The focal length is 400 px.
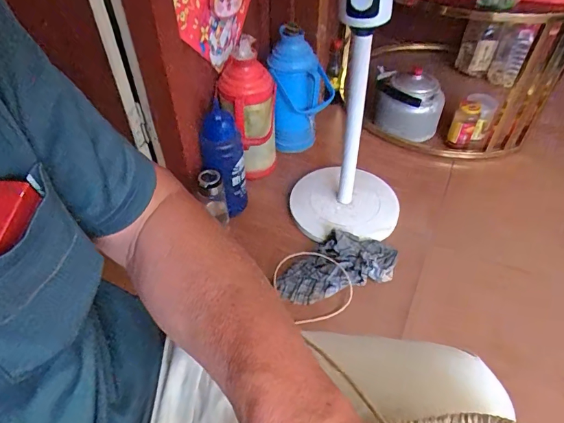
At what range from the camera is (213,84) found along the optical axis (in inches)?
40.48

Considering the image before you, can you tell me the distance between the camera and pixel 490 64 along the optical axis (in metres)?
1.590

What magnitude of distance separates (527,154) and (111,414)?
4.454 ft

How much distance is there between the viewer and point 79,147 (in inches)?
10.37

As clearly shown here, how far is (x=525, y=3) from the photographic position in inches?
37.75

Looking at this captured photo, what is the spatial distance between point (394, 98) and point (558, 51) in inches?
19.05

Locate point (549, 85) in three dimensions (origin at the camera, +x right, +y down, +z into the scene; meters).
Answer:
(0.835, -0.392, 1.259)

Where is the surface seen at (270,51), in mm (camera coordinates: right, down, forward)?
(-31, -443, 1123)

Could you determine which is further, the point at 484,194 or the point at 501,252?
the point at 484,194

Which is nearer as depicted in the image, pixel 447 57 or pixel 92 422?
pixel 92 422

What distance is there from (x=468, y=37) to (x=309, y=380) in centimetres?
176.4

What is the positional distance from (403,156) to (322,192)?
13.35 inches

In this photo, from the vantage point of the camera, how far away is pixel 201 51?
3.211ft

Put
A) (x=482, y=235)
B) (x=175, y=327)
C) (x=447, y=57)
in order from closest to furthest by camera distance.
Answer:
1. (x=175, y=327)
2. (x=482, y=235)
3. (x=447, y=57)

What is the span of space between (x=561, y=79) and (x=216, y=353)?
1.453m

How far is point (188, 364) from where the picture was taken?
0.391 metres

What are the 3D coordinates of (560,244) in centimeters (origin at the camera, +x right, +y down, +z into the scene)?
(70.3, 8.4, 101.9)

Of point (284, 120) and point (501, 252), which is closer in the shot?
point (501, 252)

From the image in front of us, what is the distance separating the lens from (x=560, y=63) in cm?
121.1

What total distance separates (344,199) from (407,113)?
1.282ft

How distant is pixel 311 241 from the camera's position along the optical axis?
1048 mm

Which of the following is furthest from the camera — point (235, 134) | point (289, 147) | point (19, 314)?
point (289, 147)

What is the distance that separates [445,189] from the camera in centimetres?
120.0
